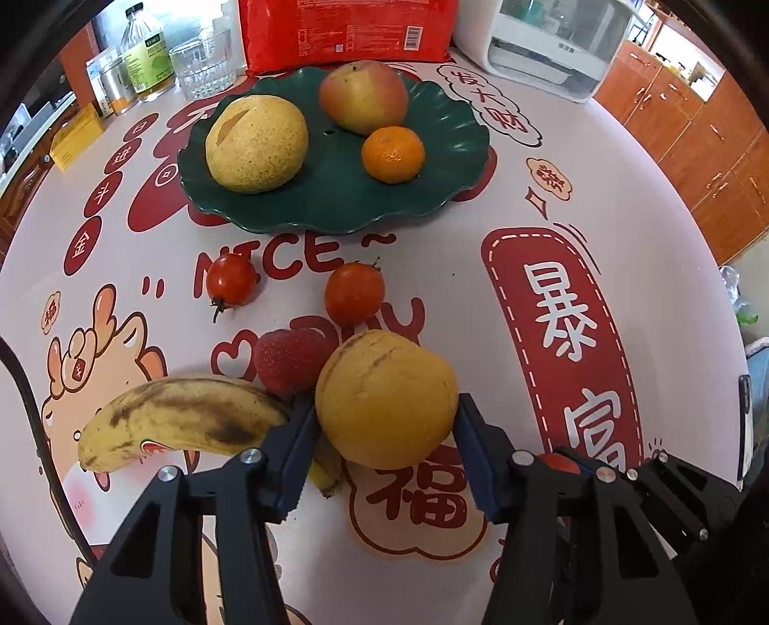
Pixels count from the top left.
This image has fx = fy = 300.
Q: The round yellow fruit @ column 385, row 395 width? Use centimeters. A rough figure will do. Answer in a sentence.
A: A gripper closing on the round yellow fruit @ column 385, row 395 needs an opening of about 5 centimeters.
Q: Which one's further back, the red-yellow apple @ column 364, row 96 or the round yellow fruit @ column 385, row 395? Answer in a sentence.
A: From the camera's viewpoint, the farther of the red-yellow apple @ column 364, row 96 and the round yellow fruit @ column 385, row 395 is the red-yellow apple.
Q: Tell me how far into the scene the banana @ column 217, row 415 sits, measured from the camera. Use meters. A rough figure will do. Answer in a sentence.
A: The banana @ column 217, row 415 appears at a camera distance of 0.10 meters.
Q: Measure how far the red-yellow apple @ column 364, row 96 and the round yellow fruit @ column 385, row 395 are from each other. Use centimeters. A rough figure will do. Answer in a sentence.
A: The straight-line distance between the red-yellow apple @ column 364, row 96 and the round yellow fruit @ column 385, row 395 is 18 centimeters.
